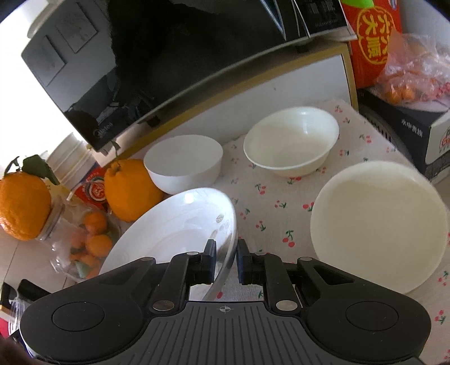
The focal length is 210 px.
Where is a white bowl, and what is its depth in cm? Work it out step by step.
Location: (184, 166)
Endpoints: (148, 171), (222, 155)
Apparent span = √((222 - 148)² + (171 - 155)²) = 76 px
True span ≈ 10.1 cm
Distance from the camera = focal length × true span / apparent span = 210 × 10.1 / 76 = 27.9 cm
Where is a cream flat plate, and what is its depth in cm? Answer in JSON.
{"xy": [377, 225], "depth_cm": 15.5}
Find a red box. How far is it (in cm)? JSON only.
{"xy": [371, 42], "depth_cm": 31.3}
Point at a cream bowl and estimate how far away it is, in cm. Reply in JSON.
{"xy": [291, 140], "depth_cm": 27.3}
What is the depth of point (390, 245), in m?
0.137
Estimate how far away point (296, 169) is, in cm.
20.8
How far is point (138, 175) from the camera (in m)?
0.284
